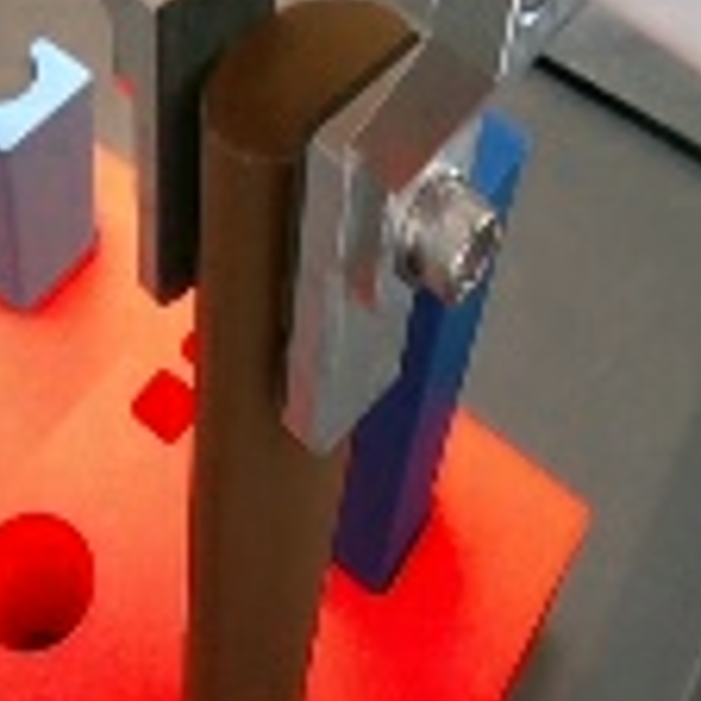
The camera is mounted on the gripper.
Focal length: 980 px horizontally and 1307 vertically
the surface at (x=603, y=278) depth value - 0.444 meters
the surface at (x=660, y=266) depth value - 0.453 meters
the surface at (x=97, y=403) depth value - 0.300 meters
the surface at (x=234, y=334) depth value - 0.139 meters
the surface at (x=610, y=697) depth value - 0.332 meters
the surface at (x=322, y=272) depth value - 0.119 meters
